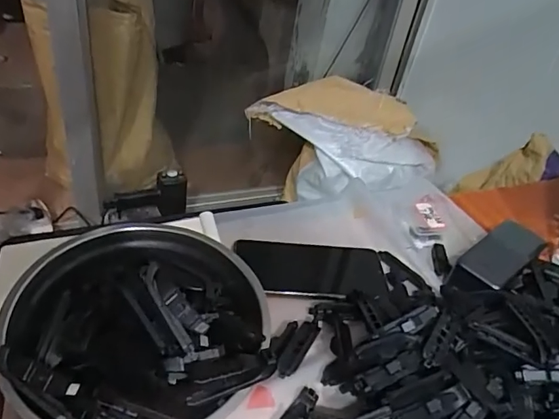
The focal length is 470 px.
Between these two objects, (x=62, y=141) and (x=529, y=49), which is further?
(x=62, y=141)

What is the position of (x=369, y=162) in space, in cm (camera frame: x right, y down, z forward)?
(22.2, -11.7, 116.8)

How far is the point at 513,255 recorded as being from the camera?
0.54 metres

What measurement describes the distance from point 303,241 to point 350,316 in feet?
0.36

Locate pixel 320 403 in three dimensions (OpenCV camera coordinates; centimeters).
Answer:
(3.6, 17.0, 41.5)

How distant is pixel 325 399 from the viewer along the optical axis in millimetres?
417

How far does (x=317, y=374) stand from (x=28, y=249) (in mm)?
305

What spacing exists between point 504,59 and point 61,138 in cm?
113.3

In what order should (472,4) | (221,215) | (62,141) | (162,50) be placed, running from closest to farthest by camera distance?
(221,215) → (472,4) → (62,141) → (162,50)

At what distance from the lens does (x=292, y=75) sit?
1.47 meters

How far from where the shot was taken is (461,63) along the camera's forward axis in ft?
3.96

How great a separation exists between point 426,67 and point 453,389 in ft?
3.45

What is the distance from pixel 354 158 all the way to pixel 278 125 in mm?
221

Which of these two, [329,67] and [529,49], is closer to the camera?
[529,49]

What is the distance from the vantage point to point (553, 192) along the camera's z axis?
2.368 ft

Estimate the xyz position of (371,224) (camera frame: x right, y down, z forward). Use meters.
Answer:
(0.118, 0.019, 0.605)

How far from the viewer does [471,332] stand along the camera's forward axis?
42.0 cm

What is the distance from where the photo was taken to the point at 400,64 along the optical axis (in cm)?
128.5

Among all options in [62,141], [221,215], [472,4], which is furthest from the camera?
[62,141]

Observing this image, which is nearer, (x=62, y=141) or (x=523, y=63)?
(x=523, y=63)

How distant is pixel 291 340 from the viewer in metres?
0.44

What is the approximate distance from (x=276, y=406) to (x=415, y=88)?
1.07m

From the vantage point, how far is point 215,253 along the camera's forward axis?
0.45 meters
